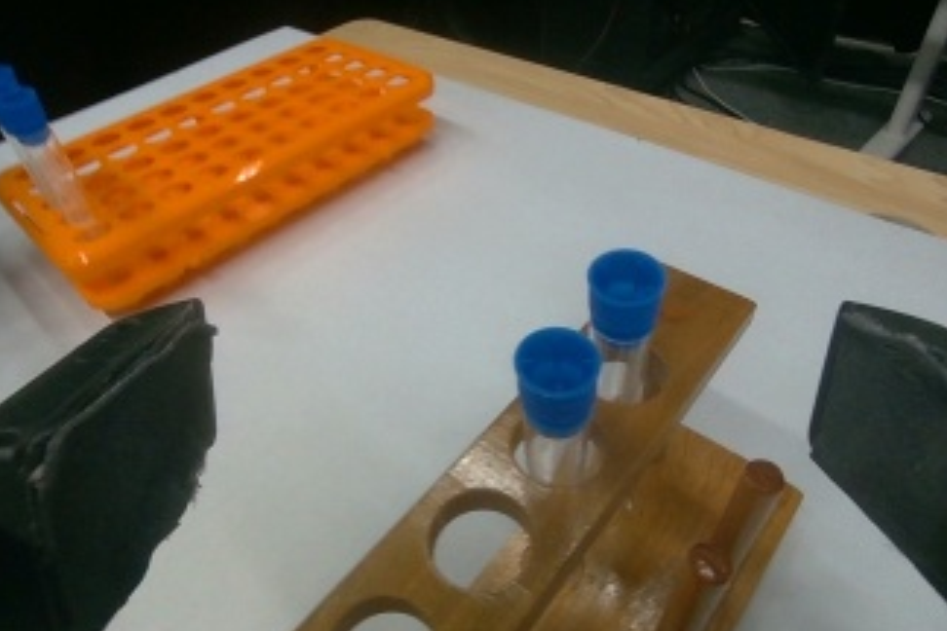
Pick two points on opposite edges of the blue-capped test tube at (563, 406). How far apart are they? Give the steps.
Real span ≈ 1.4 cm
Edge pixels: (521, 406), (594, 406)
Apparent span = 594 - 521 = 73 px
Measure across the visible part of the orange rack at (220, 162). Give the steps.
Real span ≈ 23.4 cm
Edge pixels: (43, 250), (430, 85)
Apparent span = √((430 - 43)² + (250 - 85)²) = 421 px
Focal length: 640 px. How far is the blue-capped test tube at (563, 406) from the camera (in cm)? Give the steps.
Depth = focal length · real span / apparent span = 640 · 1.4 / 73 = 12.3 cm
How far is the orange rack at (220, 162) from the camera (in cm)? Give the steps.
Depth = focal length · real span / apparent span = 640 · 23.4 / 421 = 35.6 cm
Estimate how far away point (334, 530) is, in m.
0.23
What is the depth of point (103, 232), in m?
0.30
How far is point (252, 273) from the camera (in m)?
0.35
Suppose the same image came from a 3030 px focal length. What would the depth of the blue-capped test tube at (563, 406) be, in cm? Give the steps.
Depth = focal length · real span / apparent span = 3030 · 1.4 / 73 = 58.1 cm
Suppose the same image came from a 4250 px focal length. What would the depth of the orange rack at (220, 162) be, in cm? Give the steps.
Depth = focal length · real span / apparent span = 4250 · 23.4 / 421 = 236.2 cm
